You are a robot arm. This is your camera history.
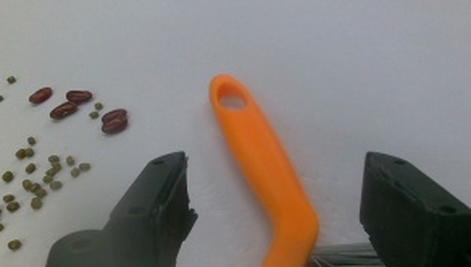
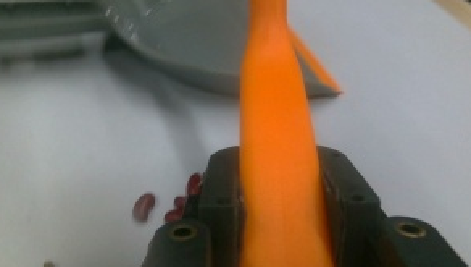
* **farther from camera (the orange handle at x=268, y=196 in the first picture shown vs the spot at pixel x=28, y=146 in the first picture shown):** spot at pixel x=28, y=146 in the first picture shown
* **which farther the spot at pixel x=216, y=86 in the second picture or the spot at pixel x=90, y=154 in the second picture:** spot at pixel x=216, y=86 in the second picture
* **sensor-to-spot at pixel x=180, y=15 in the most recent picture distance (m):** 0.306
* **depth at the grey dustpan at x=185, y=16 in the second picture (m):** 0.305
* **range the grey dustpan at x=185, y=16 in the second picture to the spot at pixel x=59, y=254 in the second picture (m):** 0.216
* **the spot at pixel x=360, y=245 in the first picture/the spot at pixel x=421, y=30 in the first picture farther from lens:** spot at pixel x=421, y=30 in the first picture
